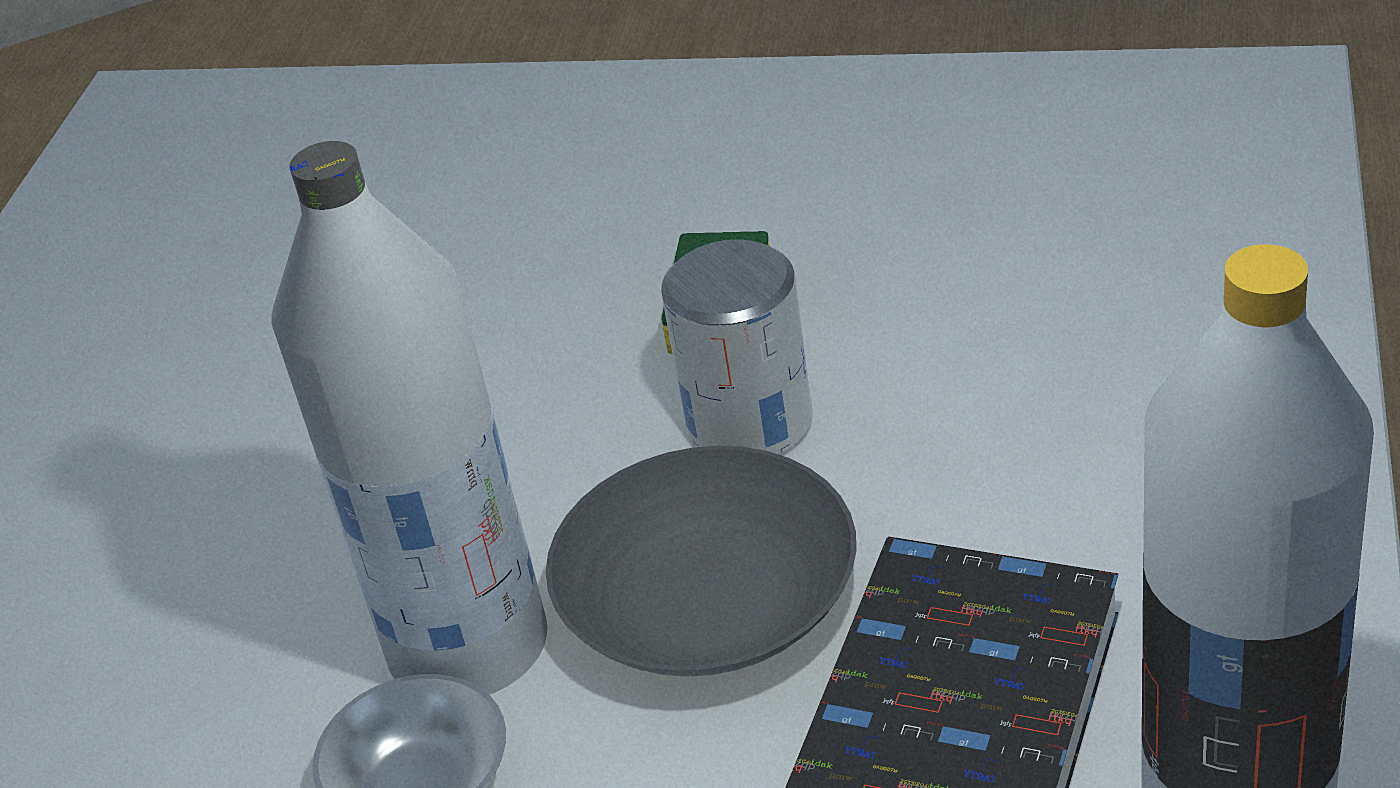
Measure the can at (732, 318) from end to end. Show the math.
Actual size ≈ 11.7 cm
Edge pixels: (722, 241), (749, 447)
Size in the image = √((749 - 722)² + (447 - 241)²) = 208 px
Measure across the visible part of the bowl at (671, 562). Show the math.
Actual size ≈ 16.2 cm
Edge pixels: (546, 571), (855, 551)
Size in the image = √((855 - 546)² + (571 - 551)²) = 310 px
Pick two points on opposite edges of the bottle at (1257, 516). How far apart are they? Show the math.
Actual size ≈ 8.5 cm
Edge pixels: (1144, 515), (1364, 517)
Size in the image = √((1364 - 1144)² + (517 - 515)²) = 220 px
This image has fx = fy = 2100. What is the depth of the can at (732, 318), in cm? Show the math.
Depth = focal length · actual size / size in the image = 2100 · 11.7 / 208 = 118.1 cm
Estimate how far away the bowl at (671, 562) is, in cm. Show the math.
Depth = focal length · actual size / size in the image = 2100 · 16.2 / 310 = 109.7 cm
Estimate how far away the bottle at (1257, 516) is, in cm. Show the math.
Depth = focal length · actual size / size in the image = 2100 · 8.5 / 220 = 81.1 cm
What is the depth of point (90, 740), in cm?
110.4
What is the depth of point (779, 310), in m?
1.137
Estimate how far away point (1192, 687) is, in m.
0.884
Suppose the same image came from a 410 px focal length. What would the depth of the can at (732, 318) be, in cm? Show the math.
Depth = focal length · actual size / size in the image = 410 · 11.7 / 208 = 23.1 cm
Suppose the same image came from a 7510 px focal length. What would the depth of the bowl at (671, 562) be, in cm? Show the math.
Depth = focal length · actual size / size in the image = 7510 · 16.2 / 310 = 392.5 cm
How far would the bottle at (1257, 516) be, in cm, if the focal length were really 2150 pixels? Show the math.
Depth = focal length · actual size / size in the image = 2150 · 8.5 / 220 = 83.1 cm
